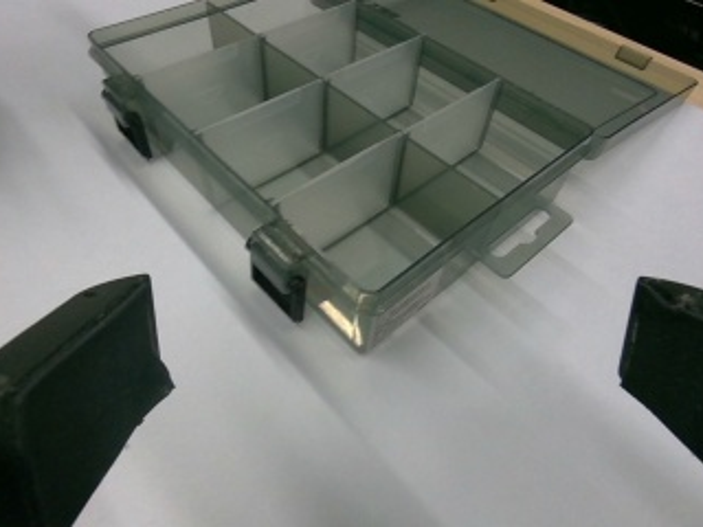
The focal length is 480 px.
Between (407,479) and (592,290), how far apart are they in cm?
10.9

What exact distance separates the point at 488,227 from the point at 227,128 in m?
0.107

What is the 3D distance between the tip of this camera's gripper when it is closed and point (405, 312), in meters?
0.063

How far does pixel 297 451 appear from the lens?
0.495 feet

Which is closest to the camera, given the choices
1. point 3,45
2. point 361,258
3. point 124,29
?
point 361,258

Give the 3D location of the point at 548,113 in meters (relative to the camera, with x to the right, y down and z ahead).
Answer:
(0.085, -0.065, 0.205)

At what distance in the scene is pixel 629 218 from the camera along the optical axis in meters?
0.222

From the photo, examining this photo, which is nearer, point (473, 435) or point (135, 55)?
point (473, 435)

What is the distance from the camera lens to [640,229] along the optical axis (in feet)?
0.715

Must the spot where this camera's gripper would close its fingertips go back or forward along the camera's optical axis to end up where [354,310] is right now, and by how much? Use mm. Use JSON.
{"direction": "forward", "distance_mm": 35}

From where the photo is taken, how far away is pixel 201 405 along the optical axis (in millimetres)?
158

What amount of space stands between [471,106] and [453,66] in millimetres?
33

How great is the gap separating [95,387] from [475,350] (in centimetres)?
13.7

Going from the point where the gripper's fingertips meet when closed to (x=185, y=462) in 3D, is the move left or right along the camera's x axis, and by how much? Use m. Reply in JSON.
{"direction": "left", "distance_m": 0.059}

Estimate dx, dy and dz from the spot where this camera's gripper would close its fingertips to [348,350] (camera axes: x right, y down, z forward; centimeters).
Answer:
(-0.9, 2.5, 6.1)

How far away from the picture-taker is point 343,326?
0.165 m

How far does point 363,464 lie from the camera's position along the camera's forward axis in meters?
0.150

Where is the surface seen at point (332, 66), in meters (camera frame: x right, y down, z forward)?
(-0.011, -0.113, 0.275)

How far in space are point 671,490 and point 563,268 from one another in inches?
3.45

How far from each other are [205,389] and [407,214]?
0.365 feet

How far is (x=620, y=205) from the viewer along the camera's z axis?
22.7 centimetres

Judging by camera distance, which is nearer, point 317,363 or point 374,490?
point 374,490

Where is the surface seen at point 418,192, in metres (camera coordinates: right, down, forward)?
(0.028, -0.030, 0.200)

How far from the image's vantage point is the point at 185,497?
141 millimetres

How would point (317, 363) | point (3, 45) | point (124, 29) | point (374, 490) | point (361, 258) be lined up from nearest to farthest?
1. point (374, 490)
2. point (317, 363)
3. point (361, 258)
4. point (124, 29)
5. point (3, 45)

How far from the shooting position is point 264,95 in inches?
9.92
